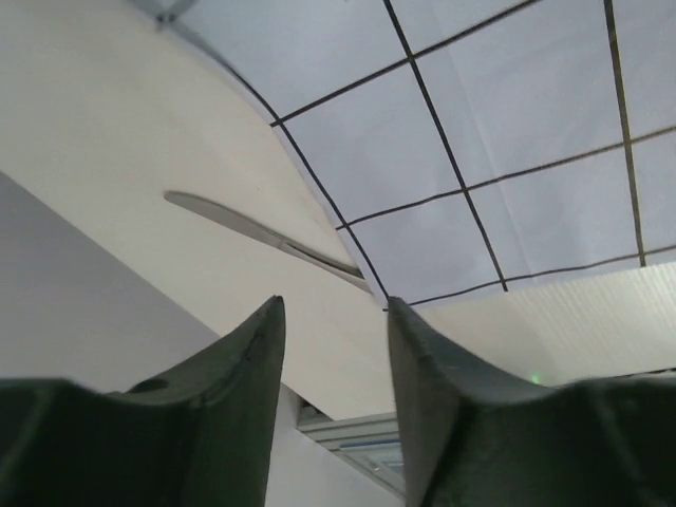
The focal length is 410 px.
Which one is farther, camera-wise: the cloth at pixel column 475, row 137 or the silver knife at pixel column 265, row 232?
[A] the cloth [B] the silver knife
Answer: B
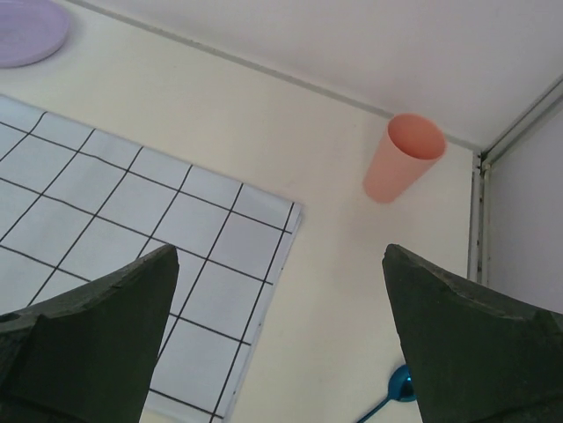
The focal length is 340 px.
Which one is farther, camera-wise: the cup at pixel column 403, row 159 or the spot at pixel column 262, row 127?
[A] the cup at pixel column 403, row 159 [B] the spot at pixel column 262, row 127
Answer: B
